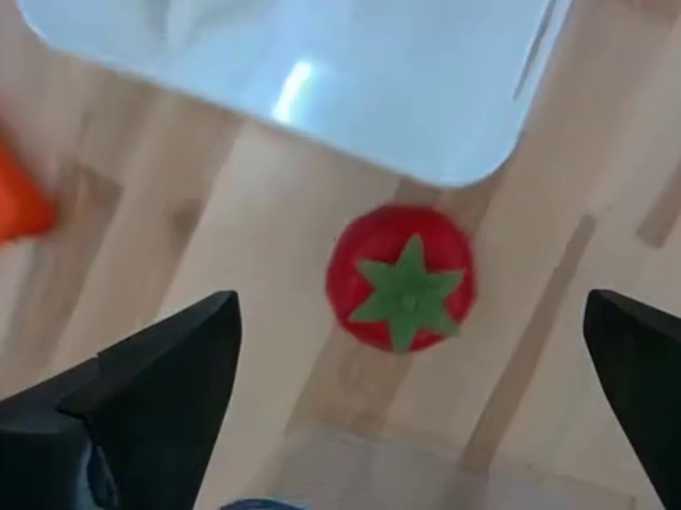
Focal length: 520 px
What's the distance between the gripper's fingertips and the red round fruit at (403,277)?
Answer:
9.6 centimetres
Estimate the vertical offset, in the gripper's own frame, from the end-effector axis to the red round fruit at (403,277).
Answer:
3.3 centimetres down
